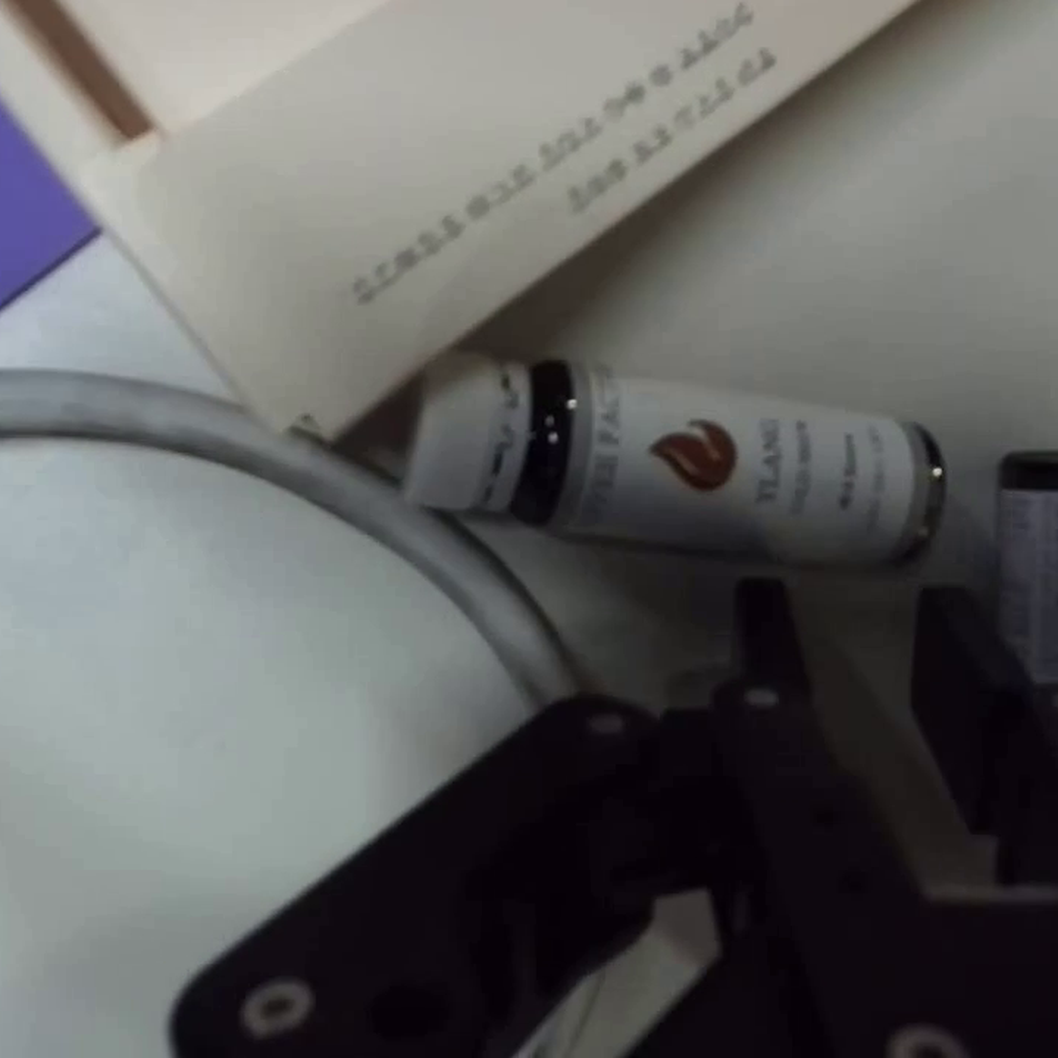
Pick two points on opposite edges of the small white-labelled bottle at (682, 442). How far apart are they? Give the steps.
True span: about 2.4 cm
Endpoints: (664, 545), (692, 387)
Apparent span = sqrt((692 - 664)^2 + (545 - 387)^2) = 160 px
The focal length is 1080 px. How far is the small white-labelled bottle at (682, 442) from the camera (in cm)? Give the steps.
Depth = focal length * true span / apparent span = 1080 * 2.4 / 160 = 16.2 cm
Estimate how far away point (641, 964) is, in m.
0.178
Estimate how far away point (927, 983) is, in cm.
7.5
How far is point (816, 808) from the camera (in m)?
0.098
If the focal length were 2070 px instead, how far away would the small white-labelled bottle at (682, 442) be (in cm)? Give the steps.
Depth = focal length * true span / apparent span = 2070 * 2.4 / 160 = 31.1 cm
